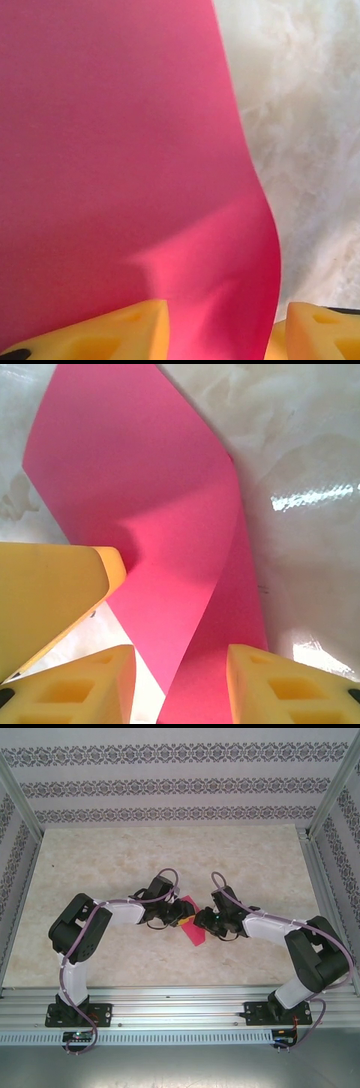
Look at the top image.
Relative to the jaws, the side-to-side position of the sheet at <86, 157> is 0.032 meters left.
